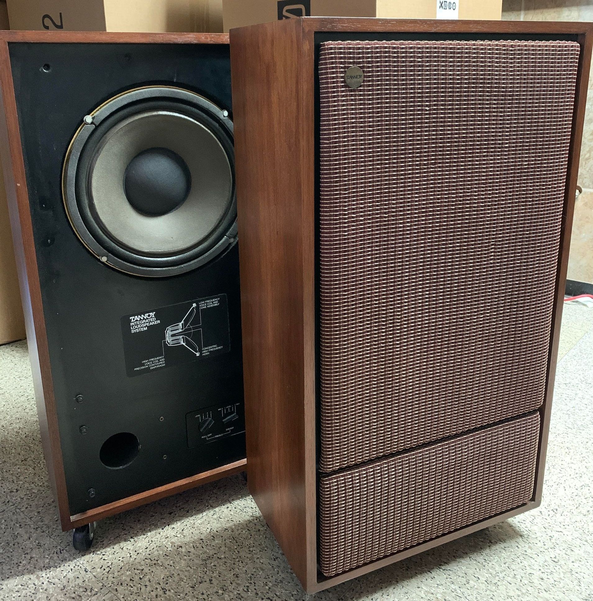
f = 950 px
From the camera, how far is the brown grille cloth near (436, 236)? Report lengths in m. 1.40m
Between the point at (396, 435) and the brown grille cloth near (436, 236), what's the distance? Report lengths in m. 0.32m
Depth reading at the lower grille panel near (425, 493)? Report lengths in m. 1.54m
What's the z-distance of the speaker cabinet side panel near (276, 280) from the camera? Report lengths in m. 1.46m
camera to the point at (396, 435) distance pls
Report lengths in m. 1.48m
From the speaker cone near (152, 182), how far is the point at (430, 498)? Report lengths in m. 0.69m
